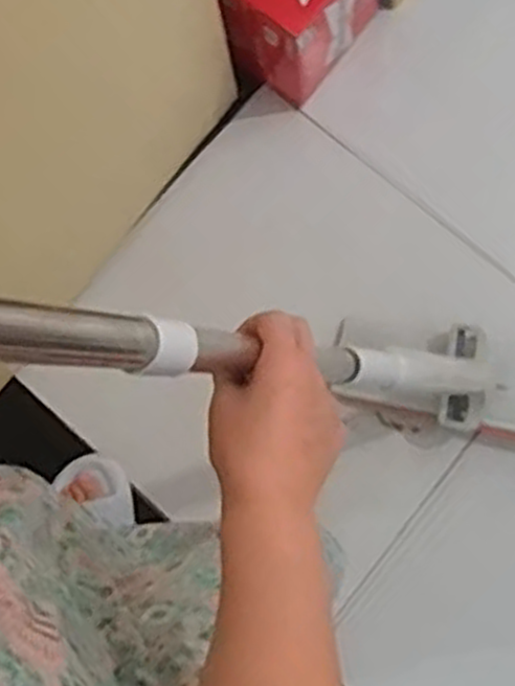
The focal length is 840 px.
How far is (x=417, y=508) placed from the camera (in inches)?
50.14

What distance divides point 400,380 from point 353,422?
52.6 centimetres

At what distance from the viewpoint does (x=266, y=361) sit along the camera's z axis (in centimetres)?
49.9

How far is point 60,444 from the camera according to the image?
1.272m

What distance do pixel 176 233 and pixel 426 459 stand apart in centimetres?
50.5

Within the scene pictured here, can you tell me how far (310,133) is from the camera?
1267mm

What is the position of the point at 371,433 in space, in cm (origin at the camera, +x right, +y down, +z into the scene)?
(16.9, 12.7, 128.1)

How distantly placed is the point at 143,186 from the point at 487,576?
2.516 ft

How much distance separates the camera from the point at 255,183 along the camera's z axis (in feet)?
4.246

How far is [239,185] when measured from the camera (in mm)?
1299

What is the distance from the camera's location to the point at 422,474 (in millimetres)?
1271

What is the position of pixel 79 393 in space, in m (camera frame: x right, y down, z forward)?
(-0.259, 0.067, 1.273)

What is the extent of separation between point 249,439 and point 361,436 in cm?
83.3

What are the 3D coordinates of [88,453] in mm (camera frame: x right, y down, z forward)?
(-240, 150, 1266)

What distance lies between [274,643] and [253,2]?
0.860m

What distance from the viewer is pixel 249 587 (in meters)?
0.430

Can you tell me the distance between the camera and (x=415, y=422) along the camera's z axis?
126.8cm

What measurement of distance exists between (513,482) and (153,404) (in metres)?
0.534
